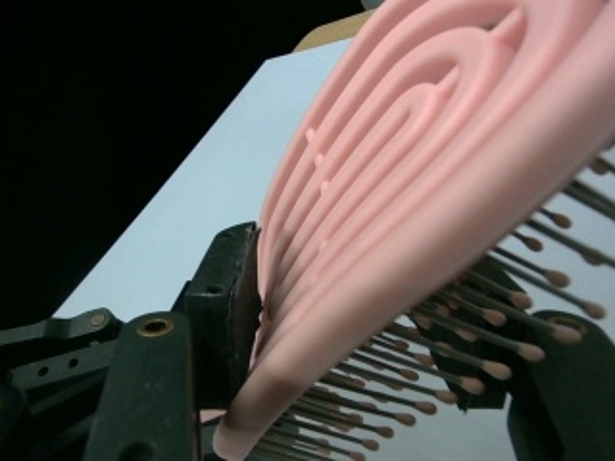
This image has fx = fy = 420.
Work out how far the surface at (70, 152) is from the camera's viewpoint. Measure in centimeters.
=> 105.5 centimeters
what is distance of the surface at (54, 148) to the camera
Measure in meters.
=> 1.029 meters
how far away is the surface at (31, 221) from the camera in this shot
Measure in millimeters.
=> 1012 millimeters
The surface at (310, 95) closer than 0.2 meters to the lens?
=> no
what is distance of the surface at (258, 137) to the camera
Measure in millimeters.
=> 463 millimeters
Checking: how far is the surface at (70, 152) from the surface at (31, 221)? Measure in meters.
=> 0.197 meters
